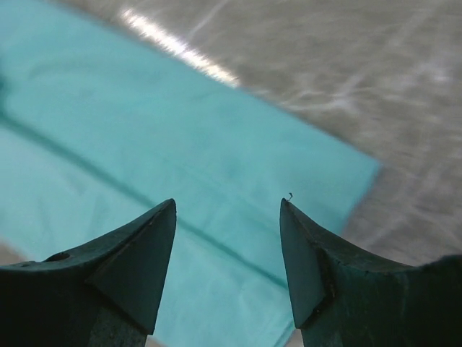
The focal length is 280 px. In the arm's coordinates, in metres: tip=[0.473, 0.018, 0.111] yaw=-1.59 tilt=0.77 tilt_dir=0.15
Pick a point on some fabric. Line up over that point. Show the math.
Fabric: at (114, 129)
Spot straight below the gripper: (250, 180)
Gap right in the picture ≈ -0.122 m
Gap up in the picture ≈ 0.044 m
Picture right, in the arm's axes = (cos(yaw), sin(yaw)) = (cos(-1.59), sin(-1.59)) = (-0.019, -1.000)
Picture up, in the arm's axes = (-sin(yaw), cos(yaw)) = (1.000, -0.019)
Move = gap right * picture right + gap up * picture up = -0.122 * (-0.019, -1.000) + 0.044 * (1.000, -0.019) = (0.046, 0.121) m
Target = tip + move = (0.473, 0.018) + (0.046, 0.121) = (0.519, 0.139) m
Length of the move = sqrt(0.046^2 + 0.121^2) = 0.129 m
Lined up before moving (within 0.02 m)? 0.129 >= 0.02, so no
